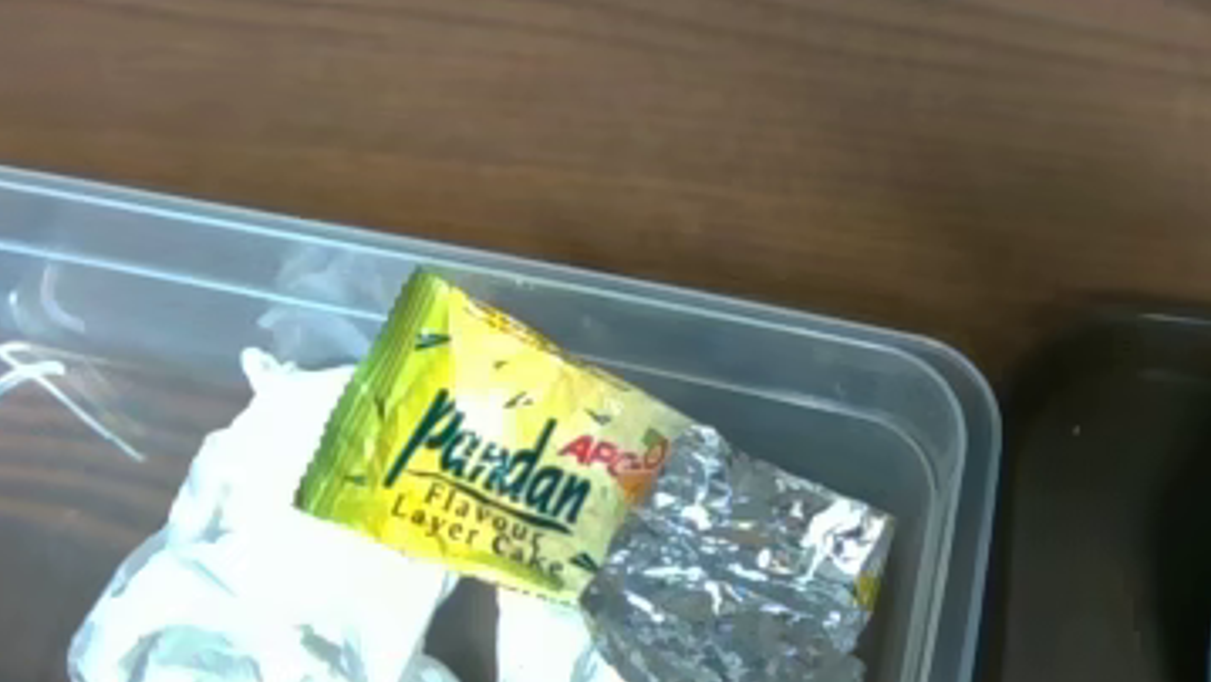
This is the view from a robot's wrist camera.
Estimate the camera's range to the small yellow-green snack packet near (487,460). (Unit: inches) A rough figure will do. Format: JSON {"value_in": 9}
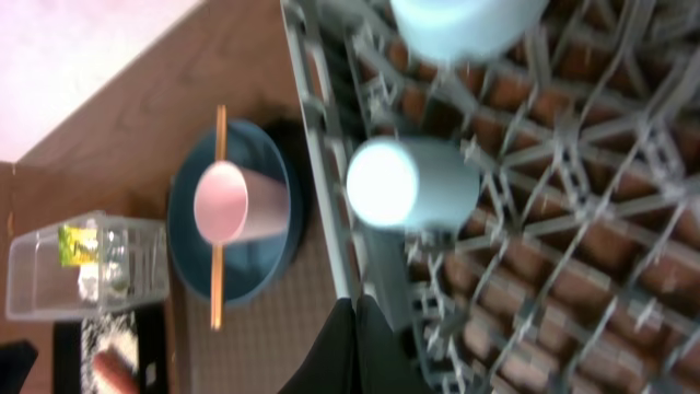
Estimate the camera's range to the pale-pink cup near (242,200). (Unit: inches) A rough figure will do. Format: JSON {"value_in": 13}
